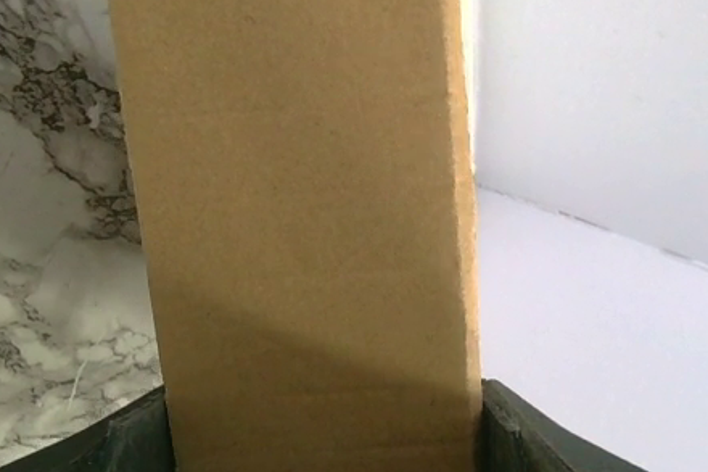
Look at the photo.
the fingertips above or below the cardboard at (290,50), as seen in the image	below
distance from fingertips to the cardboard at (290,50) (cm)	7.6
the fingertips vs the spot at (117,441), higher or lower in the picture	higher
